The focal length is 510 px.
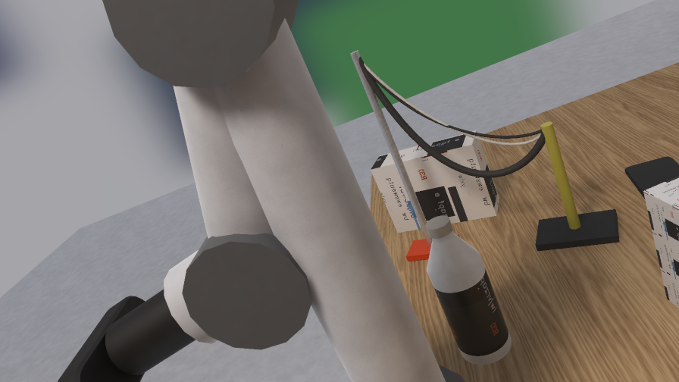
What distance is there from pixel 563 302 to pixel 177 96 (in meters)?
0.582

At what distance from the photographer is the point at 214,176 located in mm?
341

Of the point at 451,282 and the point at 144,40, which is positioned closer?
the point at 144,40

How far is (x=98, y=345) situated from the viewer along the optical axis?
0.421 meters

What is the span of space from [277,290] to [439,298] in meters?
0.322

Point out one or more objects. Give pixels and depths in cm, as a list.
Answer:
- bottle [466, 295]: 60.6 cm
- box [437, 183]: 96.2 cm

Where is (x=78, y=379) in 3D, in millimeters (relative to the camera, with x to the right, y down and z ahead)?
(-199, 144, 387)

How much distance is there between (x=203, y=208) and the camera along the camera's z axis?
1.208 feet

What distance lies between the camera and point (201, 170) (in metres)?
0.344

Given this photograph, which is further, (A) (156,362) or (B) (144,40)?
(A) (156,362)

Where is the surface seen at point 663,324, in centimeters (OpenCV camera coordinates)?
(37.7, 15.5, 59.1)

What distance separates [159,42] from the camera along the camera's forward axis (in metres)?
0.283

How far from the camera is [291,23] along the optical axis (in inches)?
14.24

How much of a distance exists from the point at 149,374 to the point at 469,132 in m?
2.296

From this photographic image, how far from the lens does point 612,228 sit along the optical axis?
758mm

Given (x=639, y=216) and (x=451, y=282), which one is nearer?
(x=451, y=282)

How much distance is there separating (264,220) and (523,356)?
434 mm

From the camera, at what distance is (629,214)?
2.607 ft
